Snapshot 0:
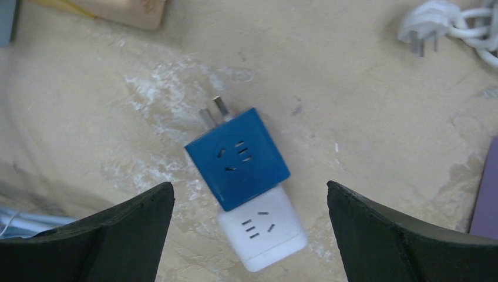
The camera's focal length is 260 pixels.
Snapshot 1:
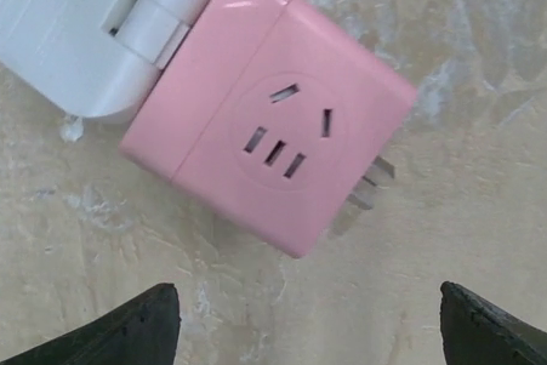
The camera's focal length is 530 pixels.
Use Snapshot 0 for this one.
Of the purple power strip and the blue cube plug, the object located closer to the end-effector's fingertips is the blue cube plug.
